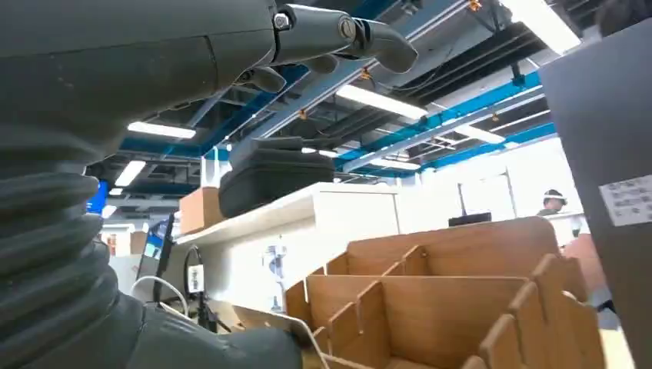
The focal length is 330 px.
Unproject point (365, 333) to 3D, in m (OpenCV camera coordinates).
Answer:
(0.020, 0.092, 0.214)

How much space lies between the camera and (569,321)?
158mm

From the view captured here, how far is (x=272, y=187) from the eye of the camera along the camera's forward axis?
0.671m

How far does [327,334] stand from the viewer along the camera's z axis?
0.197m

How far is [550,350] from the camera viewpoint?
14.4 cm

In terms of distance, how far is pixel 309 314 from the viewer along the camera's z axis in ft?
0.970

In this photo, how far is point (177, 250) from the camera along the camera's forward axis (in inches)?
50.97

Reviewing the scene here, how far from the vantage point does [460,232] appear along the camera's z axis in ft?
0.760

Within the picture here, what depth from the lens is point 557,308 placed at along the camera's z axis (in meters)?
0.153

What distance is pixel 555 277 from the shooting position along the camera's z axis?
0.514 feet
